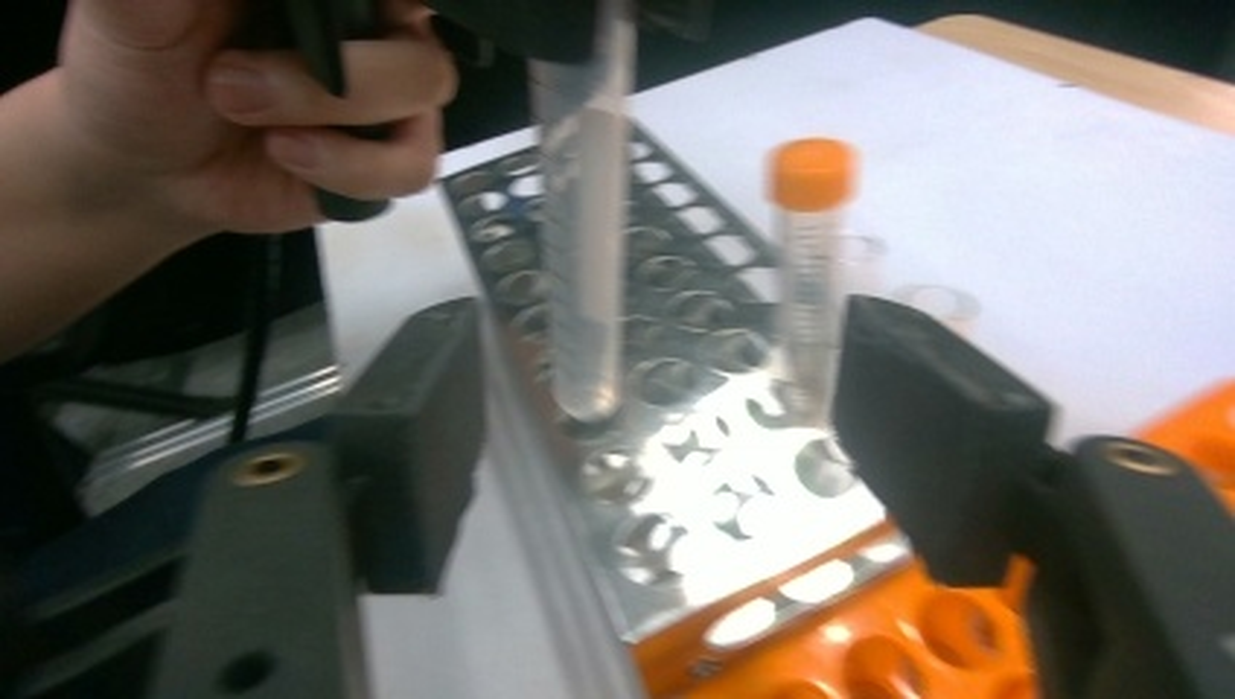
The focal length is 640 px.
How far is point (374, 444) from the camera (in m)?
0.069
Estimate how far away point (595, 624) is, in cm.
20.9
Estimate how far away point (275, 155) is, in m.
0.175
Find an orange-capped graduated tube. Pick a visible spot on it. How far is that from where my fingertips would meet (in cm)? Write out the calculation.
Where the fingertips would meet: at (666, 386), depth ≈ 11.2 cm
Orange-capped graduated tube: at (811, 176), depth ≈ 15.4 cm
Ahead = object depth - fingertip depth = 15.4 - 11.2 = 4.2 cm
Right of the fingertips ≈ 3.9 cm
Down from the fingertips ≈ -4.9 cm
Distance = √(ahead² + right² + down²) = √(4.2² + 3.9² + (-4.9)²) = 7.5 cm
